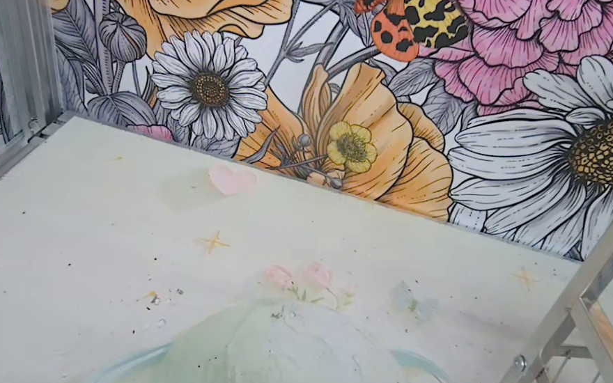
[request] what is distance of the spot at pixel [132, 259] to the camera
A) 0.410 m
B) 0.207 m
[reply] A) 0.410 m
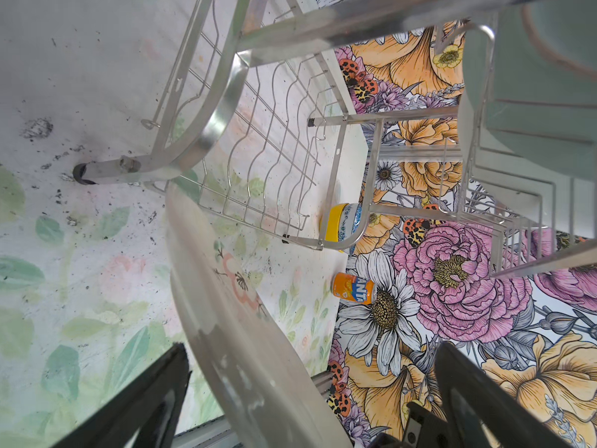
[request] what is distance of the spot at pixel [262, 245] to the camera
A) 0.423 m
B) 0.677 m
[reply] A) 0.423 m
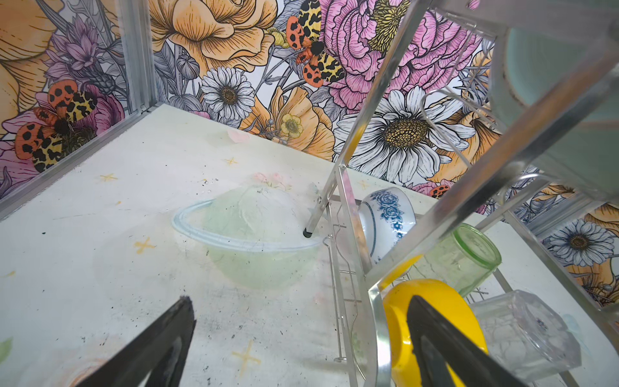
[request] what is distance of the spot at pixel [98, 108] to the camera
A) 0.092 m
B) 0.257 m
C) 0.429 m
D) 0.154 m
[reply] C) 0.429 m
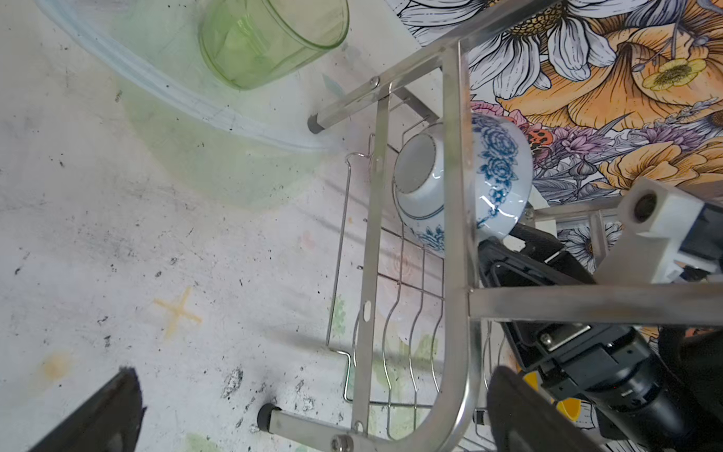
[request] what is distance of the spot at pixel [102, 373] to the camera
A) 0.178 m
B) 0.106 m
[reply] A) 0.178 m
